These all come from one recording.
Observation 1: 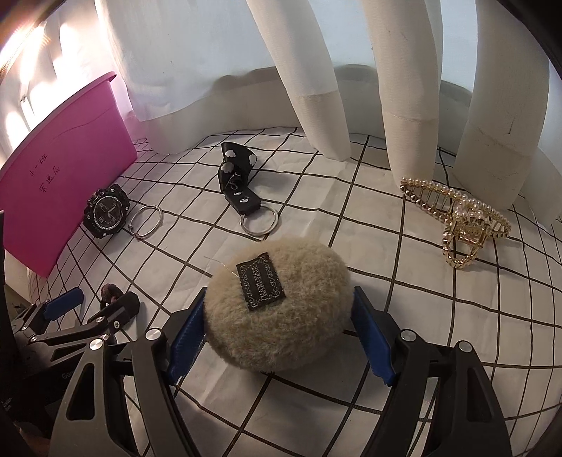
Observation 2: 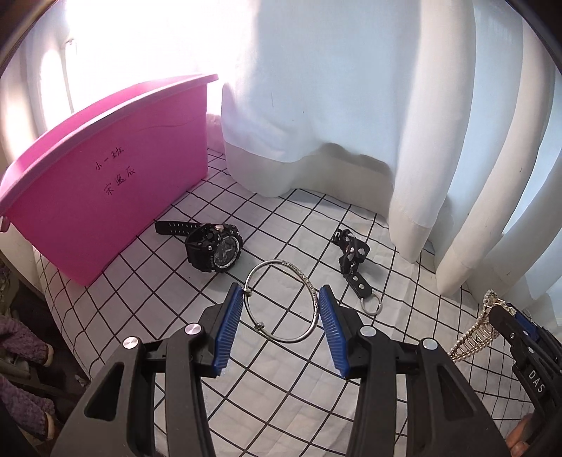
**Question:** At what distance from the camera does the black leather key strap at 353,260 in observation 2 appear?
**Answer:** About 25.4 cm from the camera.

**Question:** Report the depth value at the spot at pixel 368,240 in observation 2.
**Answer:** Roughly 29.8 cm from the viewpoint.

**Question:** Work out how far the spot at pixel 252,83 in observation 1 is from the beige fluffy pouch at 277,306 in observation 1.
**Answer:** 27.9 cm or so.

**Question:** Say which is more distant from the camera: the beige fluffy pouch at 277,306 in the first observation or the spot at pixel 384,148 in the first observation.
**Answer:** Looks like the spot at pixel 384,148 in the first observation.

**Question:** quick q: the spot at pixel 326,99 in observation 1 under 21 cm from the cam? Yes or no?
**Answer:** yes

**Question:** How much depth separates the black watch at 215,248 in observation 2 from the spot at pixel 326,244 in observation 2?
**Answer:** Around 7.3 cm, I think.

